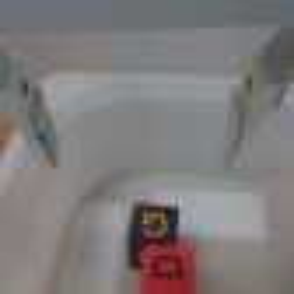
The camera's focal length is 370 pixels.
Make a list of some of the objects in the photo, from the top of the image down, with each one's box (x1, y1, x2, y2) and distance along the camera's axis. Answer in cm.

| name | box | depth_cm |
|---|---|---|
| white plastic bin | [0, 74, 294, 294] | 32.7 |
| purple letter block | [130, 203, 178, 270] | 26.7 |
| red letter block | [140, 245, 196, 294] | 24.3 |

